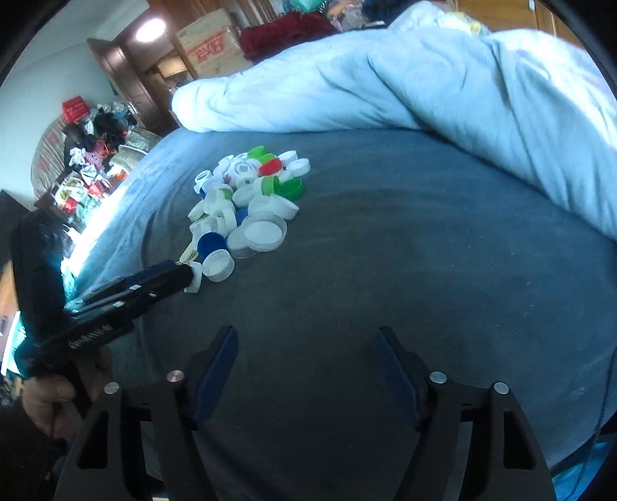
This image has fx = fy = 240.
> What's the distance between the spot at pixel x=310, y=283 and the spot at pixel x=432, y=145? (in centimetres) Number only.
20.0
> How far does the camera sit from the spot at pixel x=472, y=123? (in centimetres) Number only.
14.6
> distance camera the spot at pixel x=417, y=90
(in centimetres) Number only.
17.6
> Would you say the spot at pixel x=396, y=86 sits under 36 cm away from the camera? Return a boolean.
true
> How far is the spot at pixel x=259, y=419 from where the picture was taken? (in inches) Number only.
4.5
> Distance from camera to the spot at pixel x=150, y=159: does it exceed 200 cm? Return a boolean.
false
